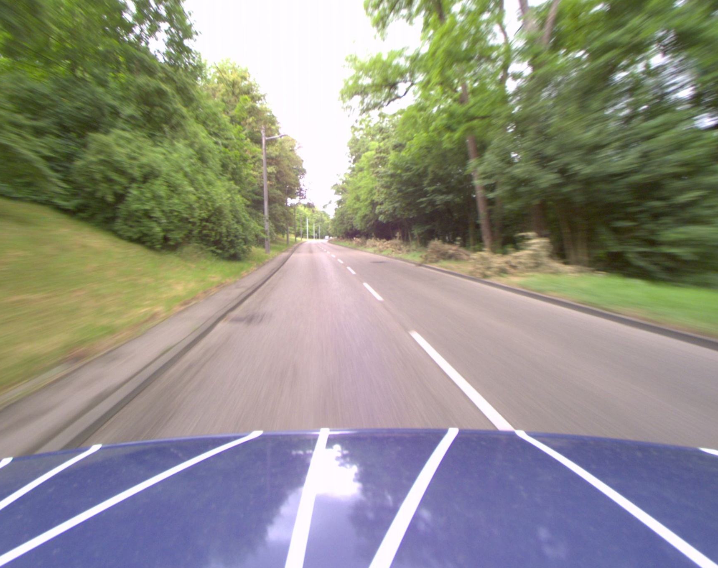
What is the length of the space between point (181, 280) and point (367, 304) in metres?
5.32

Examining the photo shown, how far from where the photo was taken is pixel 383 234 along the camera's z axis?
46185 millimetres

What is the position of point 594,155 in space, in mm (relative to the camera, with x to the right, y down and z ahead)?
(6707, -3737, 11270)

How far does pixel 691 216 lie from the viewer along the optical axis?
34.4 ft

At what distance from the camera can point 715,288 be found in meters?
9.82

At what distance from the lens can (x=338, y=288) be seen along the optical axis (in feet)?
39.8

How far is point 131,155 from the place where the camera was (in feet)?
40.7

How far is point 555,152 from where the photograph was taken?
35.5 ft

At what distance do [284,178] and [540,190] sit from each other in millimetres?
37182

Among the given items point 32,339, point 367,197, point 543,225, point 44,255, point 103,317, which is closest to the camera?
point 32,339

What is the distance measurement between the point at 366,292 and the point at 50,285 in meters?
7.31

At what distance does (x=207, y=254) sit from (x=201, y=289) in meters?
5.51

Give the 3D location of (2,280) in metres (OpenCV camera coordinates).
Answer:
(-6.20, -0.04, 6.08)

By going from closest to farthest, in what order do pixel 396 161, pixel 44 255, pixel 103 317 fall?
pixel 103 317 → pixel 44 255 → pixel 396 161

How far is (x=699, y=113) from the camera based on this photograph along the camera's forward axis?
33.5 ft

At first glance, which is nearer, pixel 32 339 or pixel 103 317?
pixel 32 339

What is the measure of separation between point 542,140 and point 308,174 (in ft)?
200

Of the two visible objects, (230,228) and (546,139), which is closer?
(546,139)

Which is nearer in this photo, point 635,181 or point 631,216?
point 635,181

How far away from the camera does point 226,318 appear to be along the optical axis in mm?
7580

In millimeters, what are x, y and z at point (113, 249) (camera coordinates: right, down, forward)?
(-7625, -1028, 11013)

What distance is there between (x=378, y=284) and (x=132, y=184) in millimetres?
9240

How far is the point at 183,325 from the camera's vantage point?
271 inches
